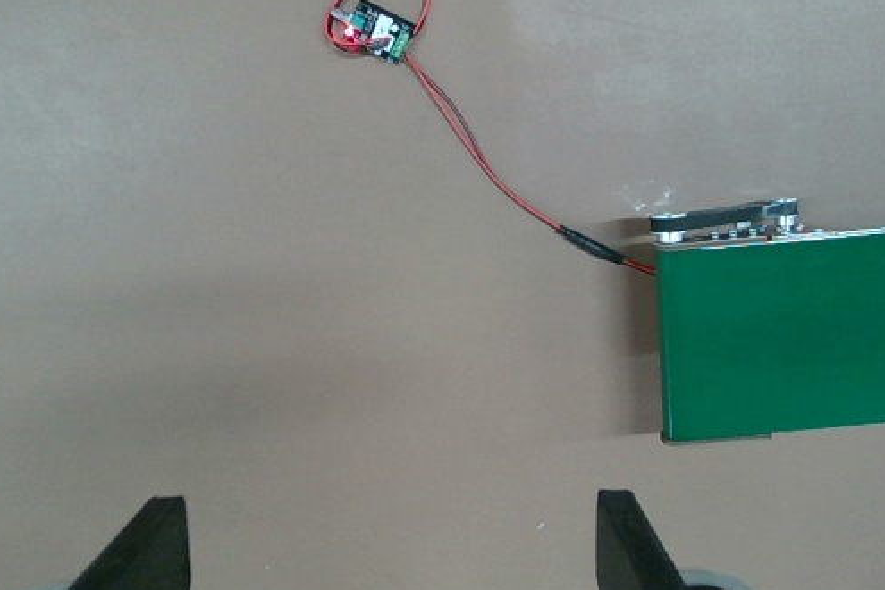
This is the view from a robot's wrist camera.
Q: Must the end effector translate rightward to align with the small circuit board located at (388, 33)?
A: No
B: Yes
A: A
Q: The small circuit board located at (388, 33): how far in front of the fingers, along the direction the hand points?
A: 40.1 cm
B: 12.5 cm
C: 22.4 cm
A: A
